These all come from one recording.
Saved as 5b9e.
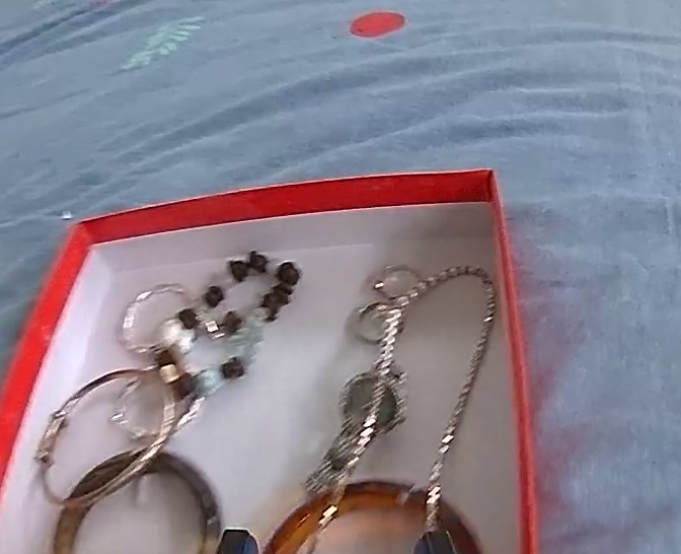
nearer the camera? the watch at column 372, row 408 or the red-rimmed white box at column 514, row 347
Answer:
The red-rimmed white box.
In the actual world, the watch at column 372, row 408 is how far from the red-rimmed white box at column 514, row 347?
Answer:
2.4 inches.
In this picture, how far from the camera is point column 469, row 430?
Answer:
8.4 inches.
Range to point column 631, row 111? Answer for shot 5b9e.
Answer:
13.1 inches.
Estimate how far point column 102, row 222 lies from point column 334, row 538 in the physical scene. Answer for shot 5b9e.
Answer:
7.5 inches.
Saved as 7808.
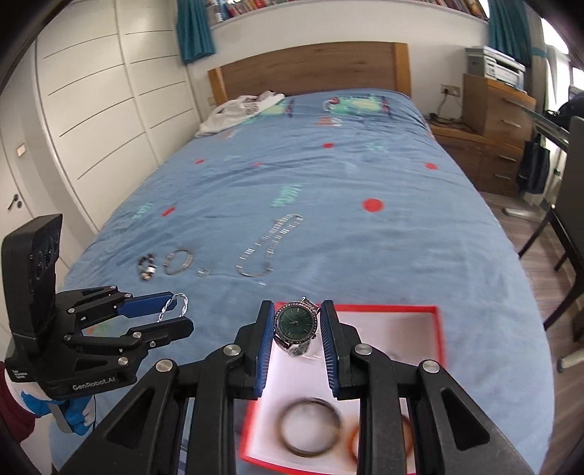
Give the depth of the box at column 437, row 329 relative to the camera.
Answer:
8.5 inches.
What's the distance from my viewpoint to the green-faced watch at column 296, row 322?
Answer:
4.6 inches.
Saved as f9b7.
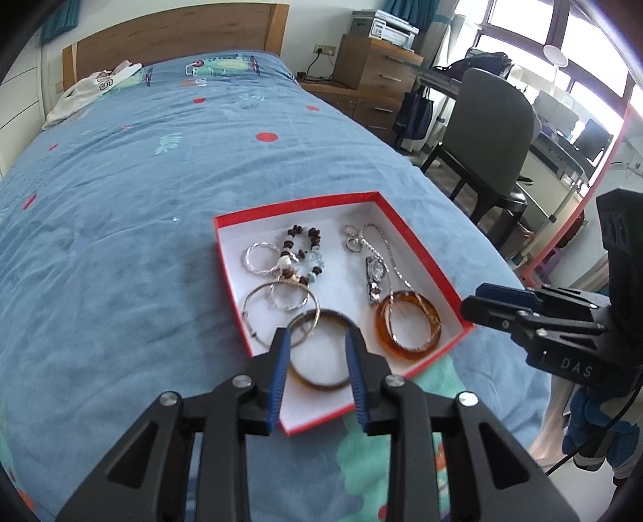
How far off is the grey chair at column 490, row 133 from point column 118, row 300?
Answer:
44.4 inches.
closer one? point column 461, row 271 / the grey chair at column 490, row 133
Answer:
Point column 461, row 271.
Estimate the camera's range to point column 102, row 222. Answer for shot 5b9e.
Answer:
11.6 inches.
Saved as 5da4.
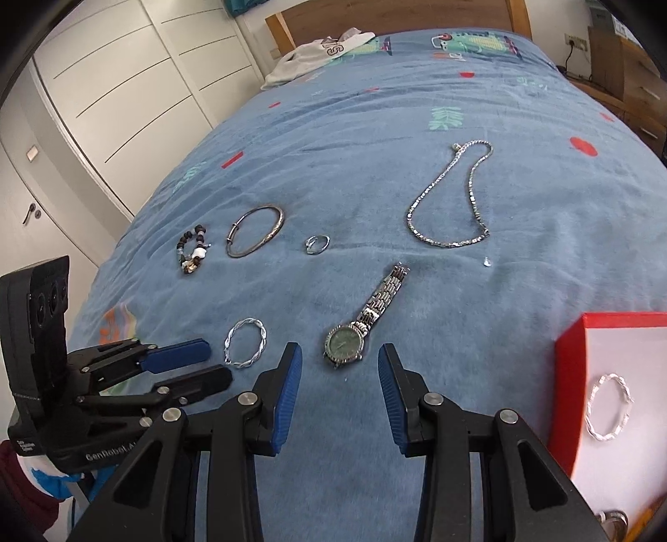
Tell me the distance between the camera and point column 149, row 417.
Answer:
3.6 inches.
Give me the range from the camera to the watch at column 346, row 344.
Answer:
5.8 inches.
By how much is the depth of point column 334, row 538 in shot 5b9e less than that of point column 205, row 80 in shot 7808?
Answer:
49.6 inches.
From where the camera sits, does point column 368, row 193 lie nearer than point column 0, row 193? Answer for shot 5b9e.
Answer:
Yes.
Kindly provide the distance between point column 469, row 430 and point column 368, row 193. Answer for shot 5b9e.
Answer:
4.4 inches.
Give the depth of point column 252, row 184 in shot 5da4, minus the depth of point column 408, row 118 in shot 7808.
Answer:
-25.5 inches.
